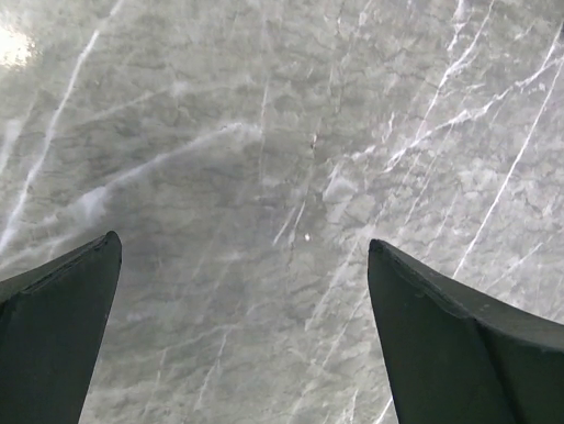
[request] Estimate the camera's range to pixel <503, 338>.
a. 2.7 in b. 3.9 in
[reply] a. 2.7 in
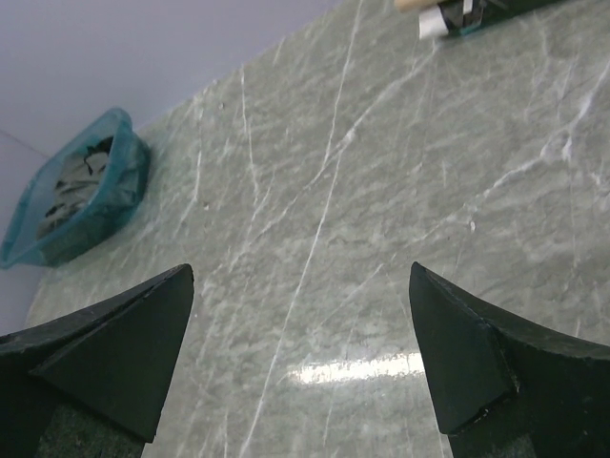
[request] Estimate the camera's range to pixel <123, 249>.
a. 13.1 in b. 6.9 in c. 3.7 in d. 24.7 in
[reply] d. 24.7 in
